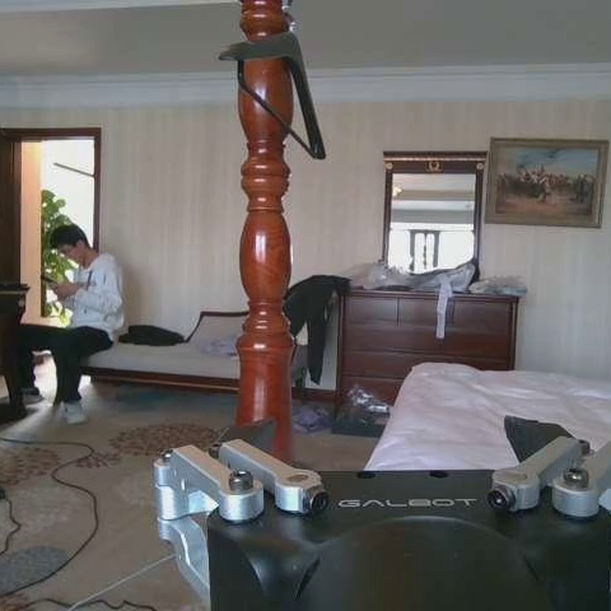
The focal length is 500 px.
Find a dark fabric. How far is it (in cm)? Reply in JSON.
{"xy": [70, 344], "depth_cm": 327.1}
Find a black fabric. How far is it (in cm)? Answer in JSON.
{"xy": [307, 299], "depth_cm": 305.6}
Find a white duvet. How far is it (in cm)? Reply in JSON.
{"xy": [446, 423], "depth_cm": 108.7}
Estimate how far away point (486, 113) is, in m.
3.647
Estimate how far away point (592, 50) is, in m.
3.288
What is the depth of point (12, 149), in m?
4.243
